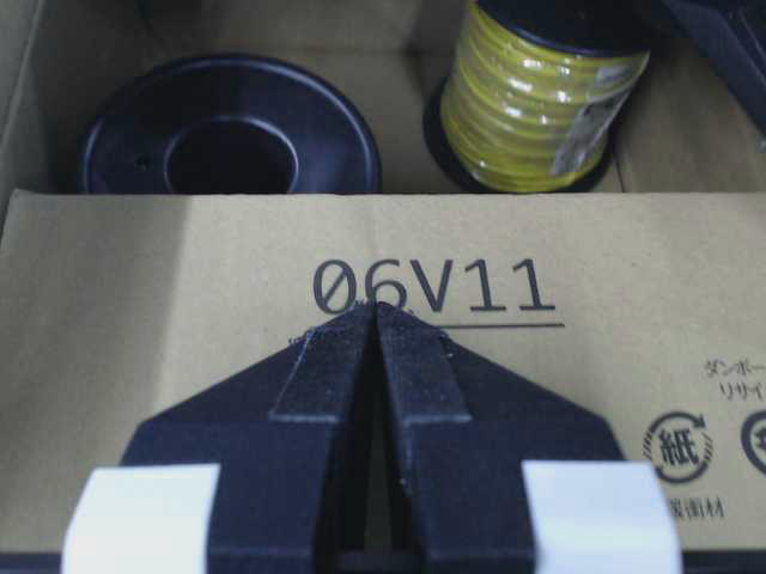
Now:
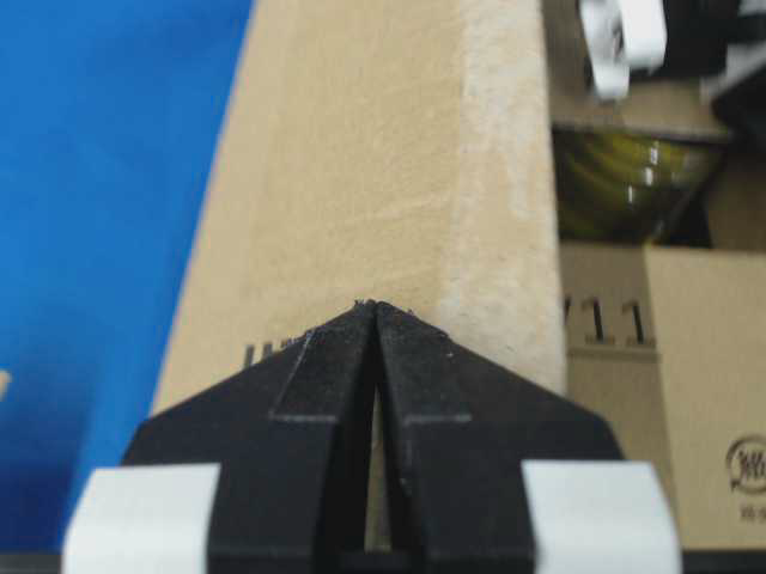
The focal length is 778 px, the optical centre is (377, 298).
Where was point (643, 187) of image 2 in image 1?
[560, 111]
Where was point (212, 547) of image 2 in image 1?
on the gripper
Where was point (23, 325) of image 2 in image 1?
out of view
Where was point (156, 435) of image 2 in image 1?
on the gripper
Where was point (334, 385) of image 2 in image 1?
on the gripper
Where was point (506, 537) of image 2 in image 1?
on the gripper
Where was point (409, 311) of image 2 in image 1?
moved
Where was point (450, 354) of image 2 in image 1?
on the gripper
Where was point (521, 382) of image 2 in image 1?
on the gripper
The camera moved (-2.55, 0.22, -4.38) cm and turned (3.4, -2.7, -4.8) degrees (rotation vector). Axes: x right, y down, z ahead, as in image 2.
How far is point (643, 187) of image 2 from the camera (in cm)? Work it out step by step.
In image 1: (560, 111)
Lens distortion: small
Corrected for the turn = (560, 111) rotated by (-3.4, 2.7, 4.8) degrees = (610, 175)
Disparity in x = 610 - 643 = -33 px
Pixels from centre = 610 - 377 = 233 px
Depth = (focal length · move right - pixels from centre · move ahead) / disparity = (778 · (-2.55) - 233 · (-4.38)) / (-33) = (-1983.9 - (-1020.54)) / (-33) = -963.36 / (-33) = 29.2 cm
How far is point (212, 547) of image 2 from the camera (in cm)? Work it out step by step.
In image 1: it moves with the camera, so can't triangulate
Estimated depth ≈ 7.7 cm
